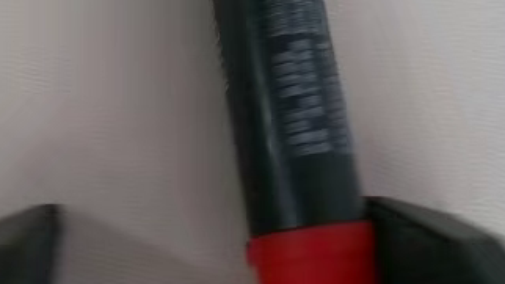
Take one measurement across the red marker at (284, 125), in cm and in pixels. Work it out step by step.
True size ~ 1.7 cm
Endpoints: (233, 134), (347, 116)
Size in the image = sqrt((347 - 233)**2 + (134 - 116)**2) = 115 px
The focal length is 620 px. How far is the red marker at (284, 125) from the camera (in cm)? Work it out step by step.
Depth = focal length * true size / size in the image = 620 * 1.7 / 115 = 9.2 cm
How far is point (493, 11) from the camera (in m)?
0.108
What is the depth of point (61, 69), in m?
0.102
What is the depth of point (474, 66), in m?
0.106
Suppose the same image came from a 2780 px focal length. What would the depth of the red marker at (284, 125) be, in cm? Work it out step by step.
Depth = focal length * true size / size in the image = 2780 * 1.7 / 115 = 41.1 cm
